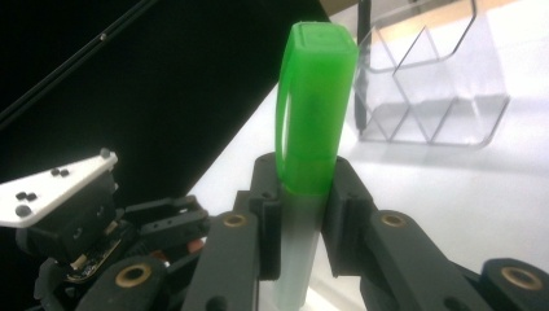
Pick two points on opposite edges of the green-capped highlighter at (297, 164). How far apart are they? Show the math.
True size ≈ 1.7 cm
Opposite edges: (278, 161), (333, 172)
Size in pixels = sqrt((333 - 278)^2 + (172 - 161)^2) = 56 px
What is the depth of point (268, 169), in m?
0.10
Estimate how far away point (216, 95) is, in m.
1.24
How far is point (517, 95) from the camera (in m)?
0.23
